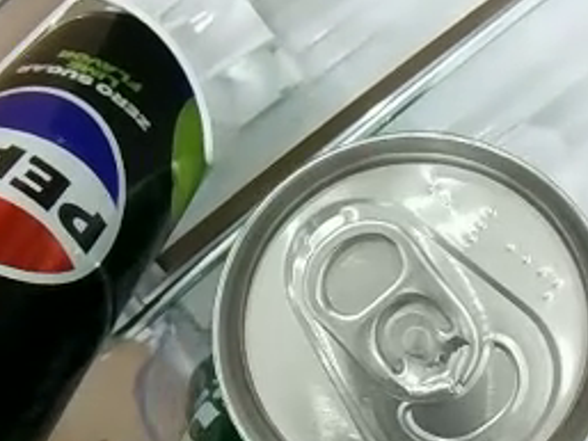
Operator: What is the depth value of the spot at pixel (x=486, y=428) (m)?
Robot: 0.106 m
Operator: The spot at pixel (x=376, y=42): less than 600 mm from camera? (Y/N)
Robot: Y
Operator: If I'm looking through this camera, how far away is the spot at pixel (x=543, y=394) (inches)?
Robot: 4.2 in
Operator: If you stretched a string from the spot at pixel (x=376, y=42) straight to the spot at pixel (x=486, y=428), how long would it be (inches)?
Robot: 6.1 in
